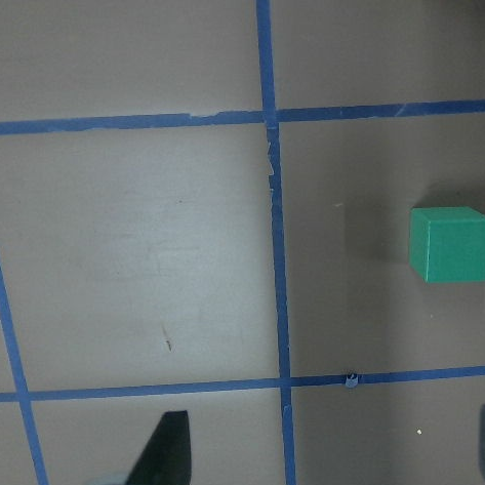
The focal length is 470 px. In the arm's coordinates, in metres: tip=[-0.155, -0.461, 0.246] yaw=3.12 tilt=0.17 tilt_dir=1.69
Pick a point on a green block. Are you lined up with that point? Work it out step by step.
Green block: at (449, 244)
Where the gripper would land: (300, 233)
Offset right in the image ≈ 0.114 m
Offset up in the image ≈ -0.001 m
Image right, in the arm's axes = (cos(yaw), sin(yaw)) = (cos(3.12), sin(3.12)) = (-1.000, 0.022)
Image up, in the arm's axes = (-sin(yaw), cos(yaw)) = (-0.022, -1.000)
Move = offset right × image right + offset up × image up = 0.114 × (-1.000, 0.022) + (-0.001) × (-0.022, -1.000) = (-0.114, 0.004) m
Goal = tip + move = (-0.155, -0.461) + (-0.114, 0.004) = (-0.269, -0.457) m
Length of the move = √((-0.114)² + 0.004²) = 0.114 m
Lined up (within 0.02 m)? 0.114 ≥ 0.02, so no
